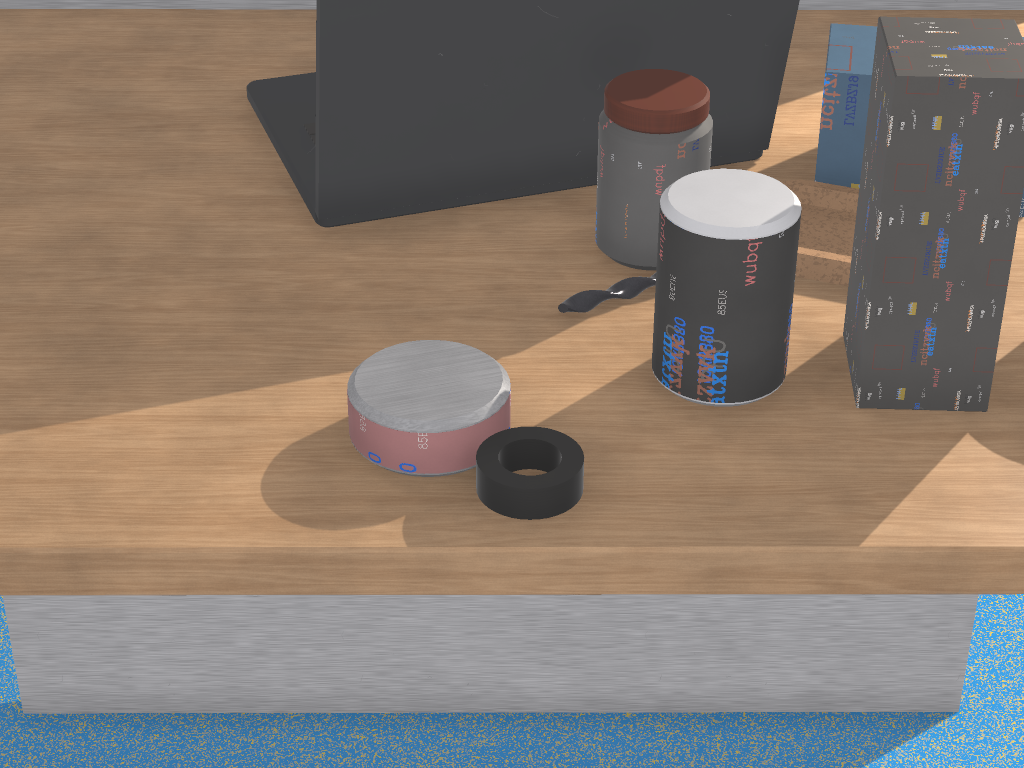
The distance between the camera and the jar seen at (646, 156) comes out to 114 cm.
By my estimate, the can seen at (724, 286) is 102 cm from the camera.
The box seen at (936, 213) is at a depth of 100 cm.
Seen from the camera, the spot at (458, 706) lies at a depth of 194 cm.
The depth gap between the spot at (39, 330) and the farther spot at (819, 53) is 33 cm.
